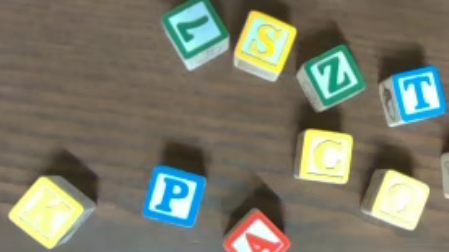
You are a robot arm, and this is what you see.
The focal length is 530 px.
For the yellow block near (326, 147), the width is 3.2 cm.
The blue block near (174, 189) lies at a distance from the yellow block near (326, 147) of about 9.2 cm.
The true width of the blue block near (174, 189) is 3.1 cm.
